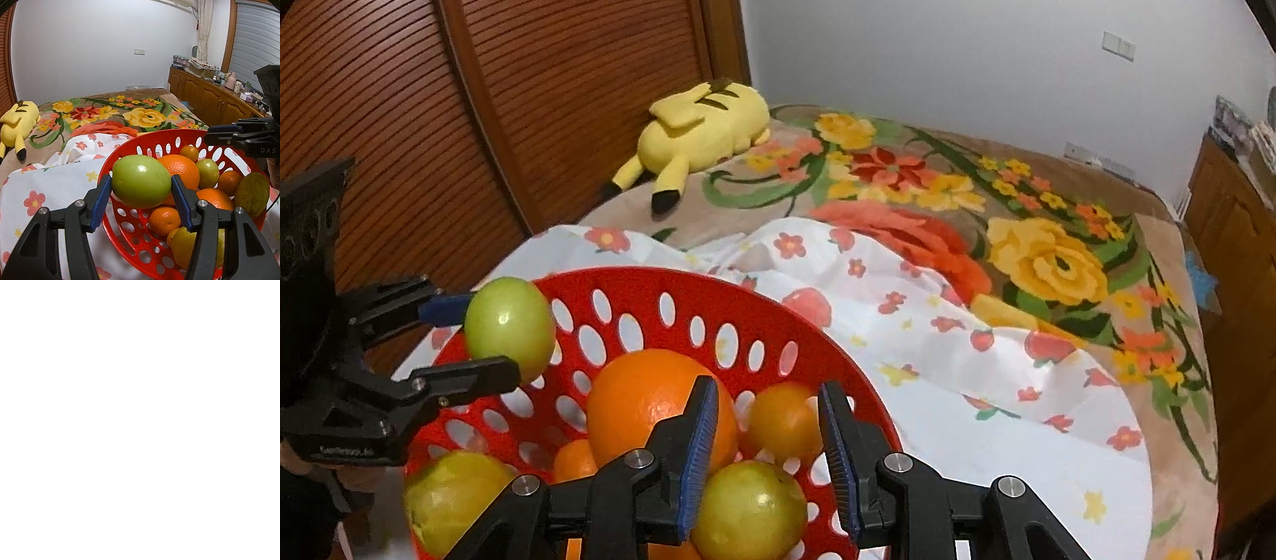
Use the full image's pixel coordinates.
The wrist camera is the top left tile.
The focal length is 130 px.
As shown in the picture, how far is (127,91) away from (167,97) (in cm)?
43.4

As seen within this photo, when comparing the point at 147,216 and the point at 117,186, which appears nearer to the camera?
the point at 117,186

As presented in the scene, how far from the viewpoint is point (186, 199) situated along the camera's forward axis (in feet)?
0.27

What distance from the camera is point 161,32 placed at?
5.041ft

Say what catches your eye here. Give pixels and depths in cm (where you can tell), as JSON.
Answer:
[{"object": "large orange", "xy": [182, 170], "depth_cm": 16.9}, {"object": "red perforated basket", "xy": [164, 134], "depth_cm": 22.8}, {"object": "wooden cabinet", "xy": [207, 95], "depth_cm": 144.3}, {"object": "green round fruit", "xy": [141, 181], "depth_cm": 10.1}, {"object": "floral blanket", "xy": [143, 114], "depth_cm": 101.3}, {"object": "yellow plush toy", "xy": [17, 127]}]

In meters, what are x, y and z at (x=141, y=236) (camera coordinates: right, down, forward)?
(0.002, 0.114, 0.127)

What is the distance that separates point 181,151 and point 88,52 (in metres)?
1.86

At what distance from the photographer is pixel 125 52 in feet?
5.29

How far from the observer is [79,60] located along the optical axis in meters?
1.44

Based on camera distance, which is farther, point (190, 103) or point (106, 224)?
point (190, 103)

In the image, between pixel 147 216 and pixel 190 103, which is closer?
pixel 147 216

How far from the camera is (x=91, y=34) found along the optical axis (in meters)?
1.25

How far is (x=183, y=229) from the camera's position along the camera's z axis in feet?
0.33

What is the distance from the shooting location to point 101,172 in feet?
0.43

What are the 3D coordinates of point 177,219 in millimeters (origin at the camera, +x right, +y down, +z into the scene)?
(51, 108, 154)

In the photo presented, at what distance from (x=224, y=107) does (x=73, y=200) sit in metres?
1.59

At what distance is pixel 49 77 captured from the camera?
1.38 m

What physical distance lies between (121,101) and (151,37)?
1.30m
